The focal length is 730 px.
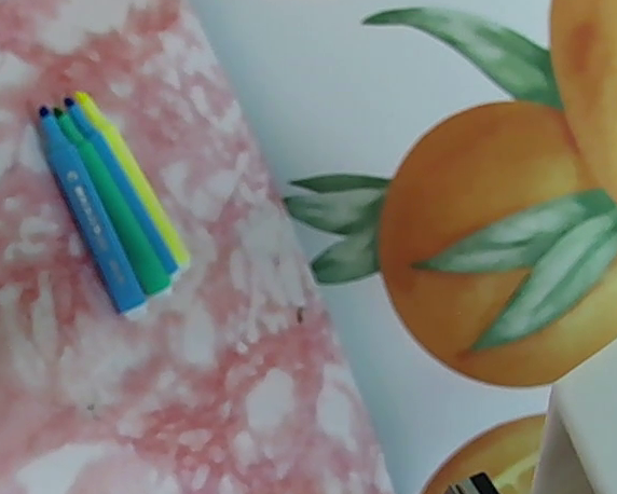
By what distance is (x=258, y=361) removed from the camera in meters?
0.505

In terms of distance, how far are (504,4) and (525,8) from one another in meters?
0.020

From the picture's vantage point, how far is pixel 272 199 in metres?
0.636

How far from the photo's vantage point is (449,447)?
2.343ft

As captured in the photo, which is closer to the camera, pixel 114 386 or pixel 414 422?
pixel 114 386

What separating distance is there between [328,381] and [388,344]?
10.8 cm

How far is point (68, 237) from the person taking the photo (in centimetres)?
35.7

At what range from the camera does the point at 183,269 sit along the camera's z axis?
0.431 meters

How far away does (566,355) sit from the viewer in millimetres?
661

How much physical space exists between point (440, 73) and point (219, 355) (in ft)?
1.096

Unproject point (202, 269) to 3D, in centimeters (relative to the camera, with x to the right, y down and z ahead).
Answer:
(-6.9, 1.4, 47.6)

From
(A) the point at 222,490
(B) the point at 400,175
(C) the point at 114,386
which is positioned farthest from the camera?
(B) the point at 400,175

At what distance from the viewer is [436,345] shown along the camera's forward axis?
694mm

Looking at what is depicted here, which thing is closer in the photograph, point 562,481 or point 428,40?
point 562,481

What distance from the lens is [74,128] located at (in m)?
0.377

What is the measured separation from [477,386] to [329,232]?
0.680ft

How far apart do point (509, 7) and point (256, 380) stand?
0.390 m

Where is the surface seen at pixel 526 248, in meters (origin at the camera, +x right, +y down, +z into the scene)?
(0.203, -0.002, 0.650)

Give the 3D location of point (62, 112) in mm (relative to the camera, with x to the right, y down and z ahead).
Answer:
(-130, -74, 376)

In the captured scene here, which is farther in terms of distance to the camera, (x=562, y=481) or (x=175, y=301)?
(x=175, y=301)

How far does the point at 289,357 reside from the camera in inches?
22.01

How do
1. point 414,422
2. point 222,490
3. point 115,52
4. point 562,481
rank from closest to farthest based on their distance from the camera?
point 562,481, point 222,490, point 115,52, point 414,422

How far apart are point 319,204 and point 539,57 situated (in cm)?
25.2
